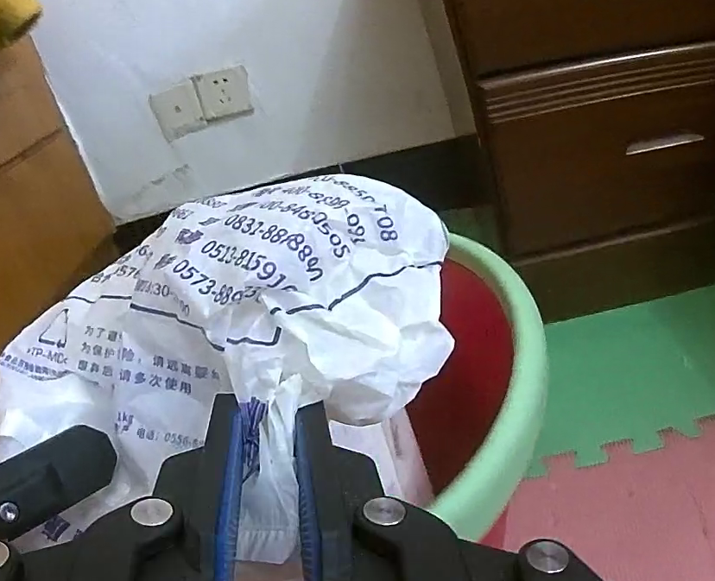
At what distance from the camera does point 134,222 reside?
981mm

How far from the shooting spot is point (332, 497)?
8.6 centimetres

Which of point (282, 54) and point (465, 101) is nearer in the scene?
point (465, 101)

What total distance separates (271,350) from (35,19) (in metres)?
0.694

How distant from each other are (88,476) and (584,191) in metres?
0.519

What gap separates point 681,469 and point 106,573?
1.577 ft

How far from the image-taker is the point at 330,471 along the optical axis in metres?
0.093

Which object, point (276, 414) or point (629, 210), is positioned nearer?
point (276, 414)

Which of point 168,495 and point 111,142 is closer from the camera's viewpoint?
point 168,495

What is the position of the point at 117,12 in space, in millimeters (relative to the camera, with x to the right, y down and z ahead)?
(-396, -482, 755)

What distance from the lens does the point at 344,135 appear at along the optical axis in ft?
2.856

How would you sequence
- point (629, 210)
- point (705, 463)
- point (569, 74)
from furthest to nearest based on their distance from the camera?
point (629, 210) > point (569, 74) > point (705, 463)

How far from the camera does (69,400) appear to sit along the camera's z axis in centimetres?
13.6

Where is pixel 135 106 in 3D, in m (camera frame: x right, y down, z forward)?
(-0.390, -0.331, 0.851)

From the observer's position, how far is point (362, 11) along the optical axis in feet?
2.477

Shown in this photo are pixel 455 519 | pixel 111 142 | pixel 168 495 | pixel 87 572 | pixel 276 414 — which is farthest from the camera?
pixel 111 142

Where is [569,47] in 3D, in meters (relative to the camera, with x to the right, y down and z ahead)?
(0.207, -0.222, 0.434)

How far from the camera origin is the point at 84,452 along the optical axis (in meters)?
0.128

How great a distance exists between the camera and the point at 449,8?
430 millimetres

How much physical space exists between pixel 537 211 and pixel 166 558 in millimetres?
523

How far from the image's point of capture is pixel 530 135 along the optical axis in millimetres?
485

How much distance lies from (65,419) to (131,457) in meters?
0.027

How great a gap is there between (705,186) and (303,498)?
0.593 meters
